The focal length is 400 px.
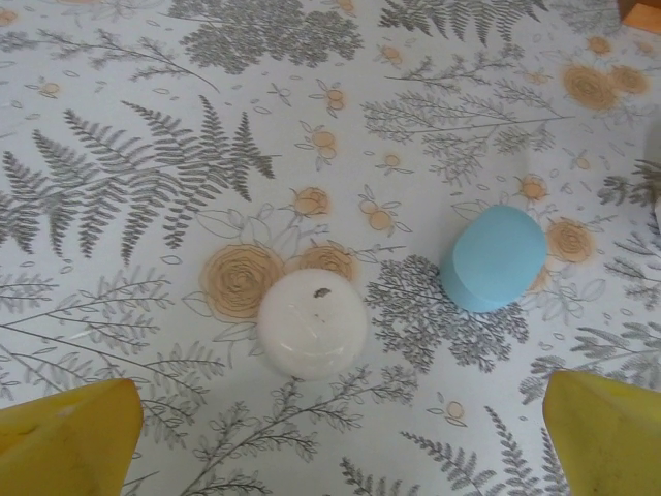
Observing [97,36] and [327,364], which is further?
[97,36]

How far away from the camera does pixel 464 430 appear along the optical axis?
0.18 meters

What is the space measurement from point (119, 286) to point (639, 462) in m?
0.19

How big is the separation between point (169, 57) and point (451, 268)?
0.21m

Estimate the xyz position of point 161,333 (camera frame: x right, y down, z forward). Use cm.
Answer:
(-7.8, 3.8, 18.0)

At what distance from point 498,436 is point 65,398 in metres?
0.18

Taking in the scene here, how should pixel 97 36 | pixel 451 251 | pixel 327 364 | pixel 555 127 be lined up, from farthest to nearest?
1. pixel 555 127
2. pixel 97 36
3. pixel 451 251
4. pixel 327 364

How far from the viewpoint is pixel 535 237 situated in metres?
0.20

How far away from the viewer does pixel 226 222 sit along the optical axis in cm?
20.8

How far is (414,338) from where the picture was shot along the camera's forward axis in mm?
197

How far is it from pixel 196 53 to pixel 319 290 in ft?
0.59

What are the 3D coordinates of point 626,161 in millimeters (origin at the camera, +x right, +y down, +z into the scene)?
(200, -59, 272)

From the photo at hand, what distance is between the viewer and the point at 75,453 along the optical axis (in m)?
0.07

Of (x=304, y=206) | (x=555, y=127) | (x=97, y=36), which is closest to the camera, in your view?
(x=304, y=206)

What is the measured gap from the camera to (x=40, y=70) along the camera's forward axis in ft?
0.76

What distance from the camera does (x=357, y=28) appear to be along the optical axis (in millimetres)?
288

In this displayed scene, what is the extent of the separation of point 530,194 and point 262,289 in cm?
17.2

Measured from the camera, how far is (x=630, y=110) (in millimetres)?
296

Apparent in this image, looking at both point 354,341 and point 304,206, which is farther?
point 304,206

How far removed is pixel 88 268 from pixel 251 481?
121mm

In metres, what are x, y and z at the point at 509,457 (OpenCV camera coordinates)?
(0.080, 0.094, 0.180)

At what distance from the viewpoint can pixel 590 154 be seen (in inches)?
10.62

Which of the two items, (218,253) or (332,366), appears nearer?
(332,366)
